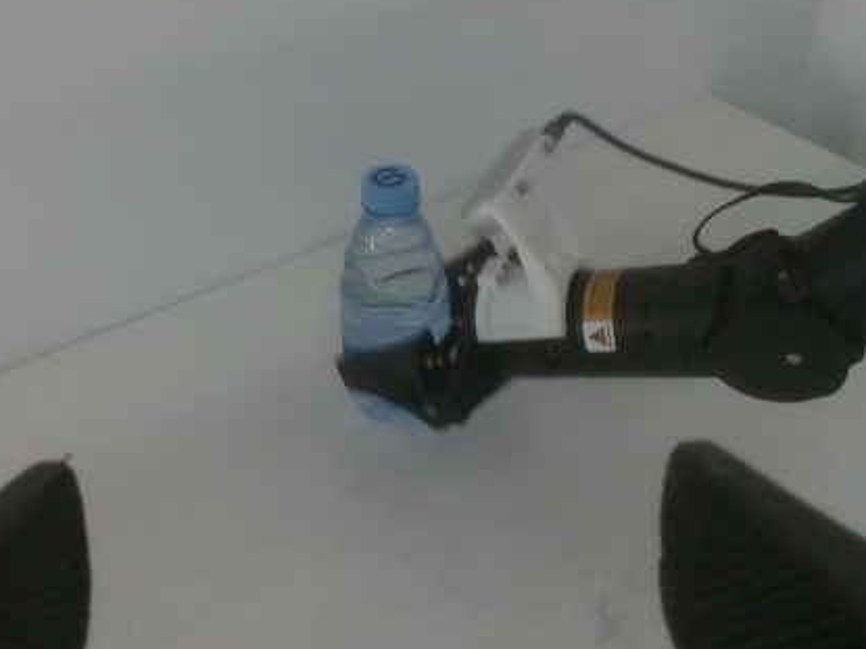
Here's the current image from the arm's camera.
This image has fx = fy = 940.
Relative to my fingertips, how far to the side is the bottle near (x=393, y=289)?
Right by 0.024 m
What's the z-distance of the bottle near (x=393, y=289) from the camera?
~0.520 m
